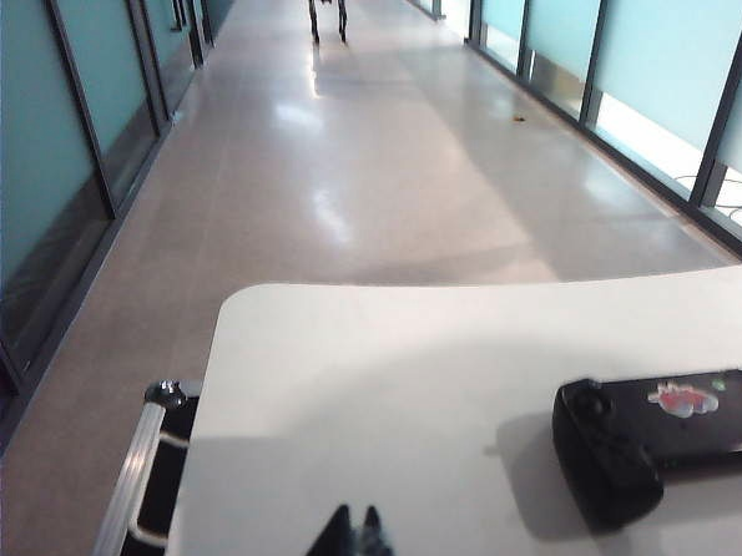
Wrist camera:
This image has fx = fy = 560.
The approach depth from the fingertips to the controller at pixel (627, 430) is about 9 inches.
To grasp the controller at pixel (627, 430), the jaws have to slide right.
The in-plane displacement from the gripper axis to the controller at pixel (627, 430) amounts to 6 inches right and 8 inches down.
